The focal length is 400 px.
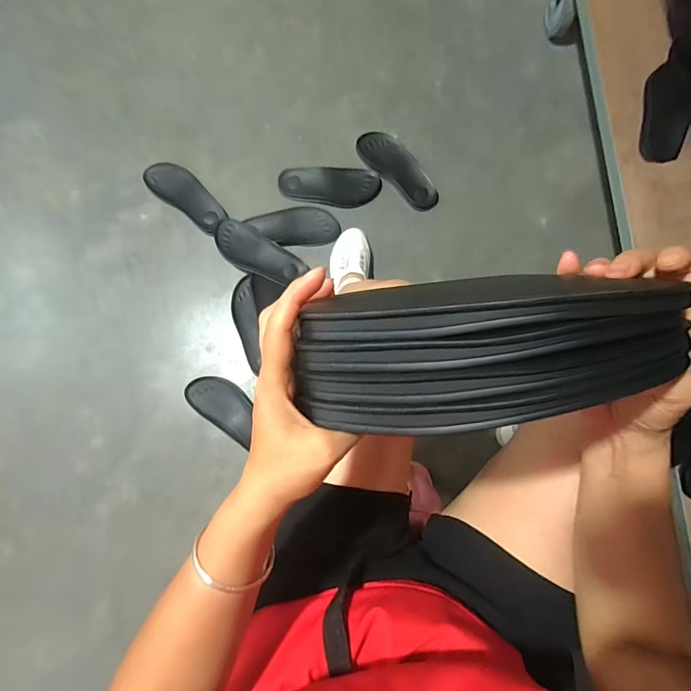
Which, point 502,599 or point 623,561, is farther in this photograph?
point 502,599

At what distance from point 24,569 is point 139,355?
49.5 centimetres

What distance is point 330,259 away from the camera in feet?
2.975

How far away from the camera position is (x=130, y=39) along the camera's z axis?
3.250 ft

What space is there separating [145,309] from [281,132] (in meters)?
0.526

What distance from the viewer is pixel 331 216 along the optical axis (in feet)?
3.081

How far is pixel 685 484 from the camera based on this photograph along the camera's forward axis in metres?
0.683

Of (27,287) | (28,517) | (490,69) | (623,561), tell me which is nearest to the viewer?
(623,561)

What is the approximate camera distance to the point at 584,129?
969mm

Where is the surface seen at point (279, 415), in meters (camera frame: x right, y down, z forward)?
(-0.041, 0.044, 0.252)

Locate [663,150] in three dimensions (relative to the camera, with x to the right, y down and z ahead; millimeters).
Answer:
(605, -372, 768)

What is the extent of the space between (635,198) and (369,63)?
27.42 inches

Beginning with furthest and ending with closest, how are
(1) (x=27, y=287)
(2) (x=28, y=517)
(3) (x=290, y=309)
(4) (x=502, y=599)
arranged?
(1) (x=27, y=287) > (2) (x=28, y=517) > (4) (x=502, y=599) > (3) (x=290, y=309)

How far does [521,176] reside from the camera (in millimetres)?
965

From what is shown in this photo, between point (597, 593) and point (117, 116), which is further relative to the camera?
point (117, 116)

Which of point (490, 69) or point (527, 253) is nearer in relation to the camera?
point (527, 253)

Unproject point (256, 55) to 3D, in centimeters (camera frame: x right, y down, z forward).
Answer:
(-22.1, -72.6, 101.0)

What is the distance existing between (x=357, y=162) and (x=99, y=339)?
71.6cm

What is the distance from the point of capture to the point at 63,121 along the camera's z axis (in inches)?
38.18

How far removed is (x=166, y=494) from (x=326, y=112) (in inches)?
37.71

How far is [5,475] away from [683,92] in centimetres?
155.5

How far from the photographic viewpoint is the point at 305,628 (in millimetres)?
358

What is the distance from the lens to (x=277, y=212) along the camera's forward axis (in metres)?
0.927
